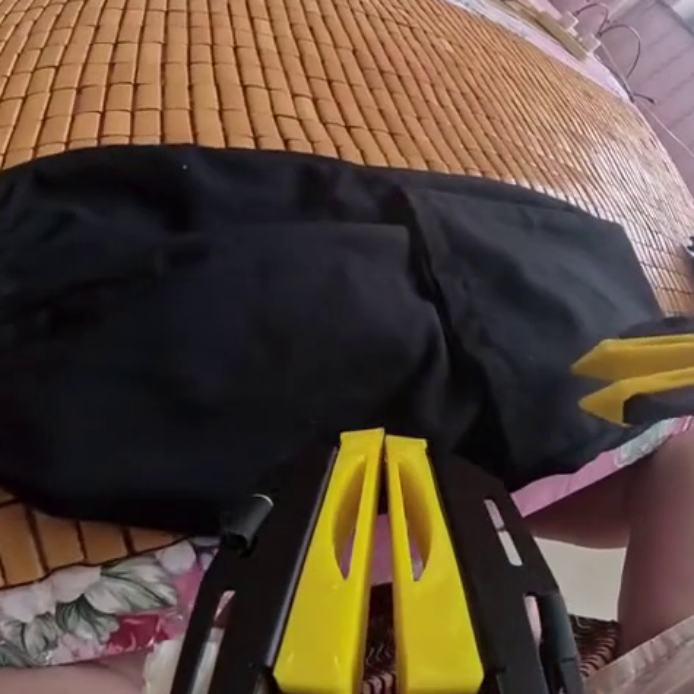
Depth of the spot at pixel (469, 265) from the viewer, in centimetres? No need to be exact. About 29 centimetres.
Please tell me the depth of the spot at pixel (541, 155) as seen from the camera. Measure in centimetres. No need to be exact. That's 48 centimetres.
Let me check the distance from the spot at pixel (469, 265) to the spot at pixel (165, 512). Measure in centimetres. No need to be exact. Straight line: 25 centimetres.
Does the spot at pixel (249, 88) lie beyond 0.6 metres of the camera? No.
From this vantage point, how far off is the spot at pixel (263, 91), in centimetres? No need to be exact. Estimated at 33 centimetres.
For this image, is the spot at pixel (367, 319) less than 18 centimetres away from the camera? No.
